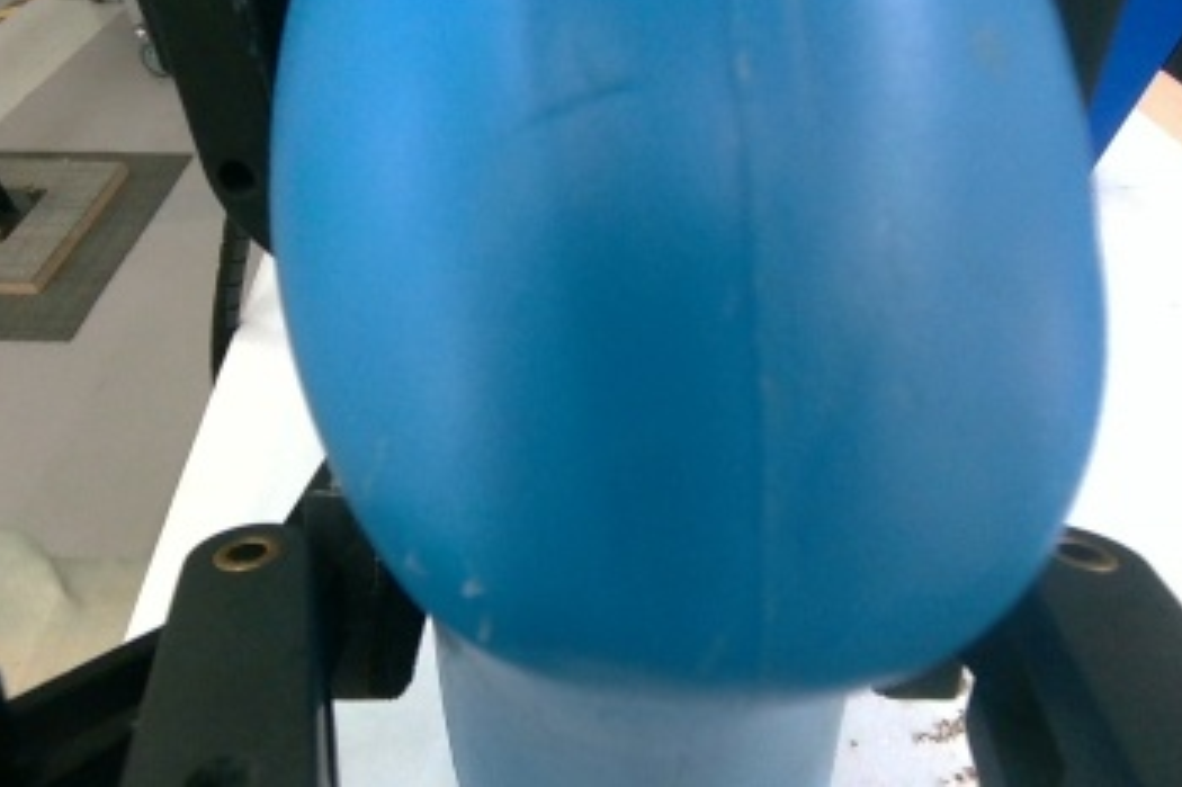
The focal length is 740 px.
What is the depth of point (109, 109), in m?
1.887
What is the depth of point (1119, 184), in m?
0.376
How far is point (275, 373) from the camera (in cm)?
28.6
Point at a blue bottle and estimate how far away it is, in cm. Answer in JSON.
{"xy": [683, 227], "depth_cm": 4.5}
